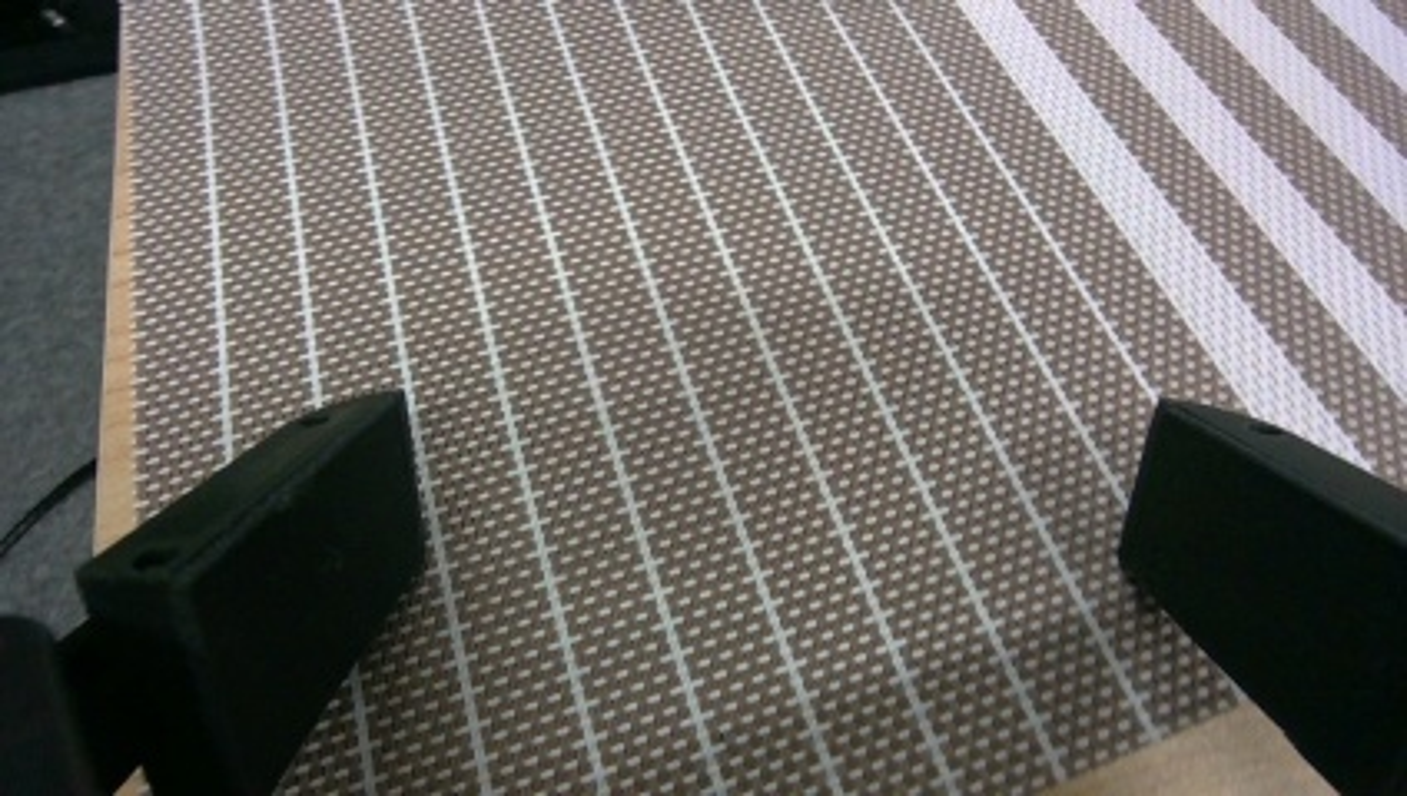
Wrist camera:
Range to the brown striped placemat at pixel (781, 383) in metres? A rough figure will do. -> The camera is 0.11 m from the brown striped placemat at pixel (781, 383).
